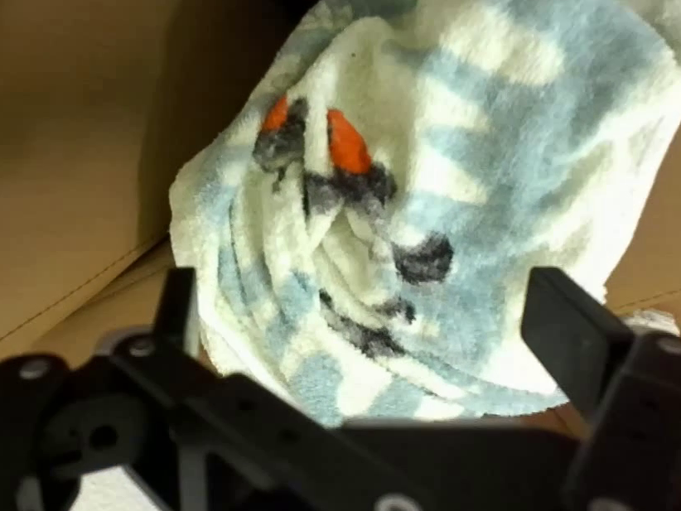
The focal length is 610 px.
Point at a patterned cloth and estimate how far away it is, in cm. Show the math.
Pixel: (446, 190)
Opposite edges: (263, 77), (632, 235)
Size in the image = √((632 - 263)² + (235 - 77)²) = 401 px
True size ≈ 15.1 cm
Distance from the camera = focal length · true size / size in the image = 610 · 15.1 / 401 = 23.0 cm
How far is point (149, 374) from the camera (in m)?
0.11
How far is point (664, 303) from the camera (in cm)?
22.5
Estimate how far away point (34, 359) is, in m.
0.11
